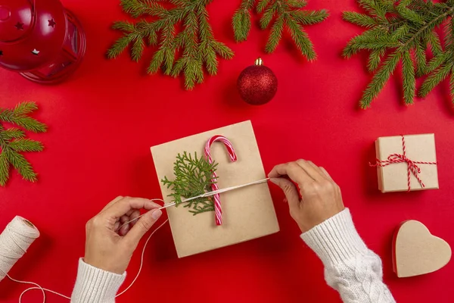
Input: I'd like the distance from the camera to the kraft paper gift box at (234, 203). Use a full sentence.
Output: The camera's distance to the kraft paper gift box at (234, 203) comes out to 0.816 metres.
Input: Depth estimate for the red and white striped candy cane at (214, 176), please. Use a full sentence.
Output: The depth at the red and white striped candy cane at (214, 176) is 0.806 metres.
Input: If you measured straight from the kraft paper gift box at (234, 203) to the green cedar sprig at (191, 182) with a ruler, what would you get? Use a full sentence.
Output: A string stretched from the kraft paper gift box at (234, 203) to the green cedar sprig at (191, 182) would measure 0.084 metres.
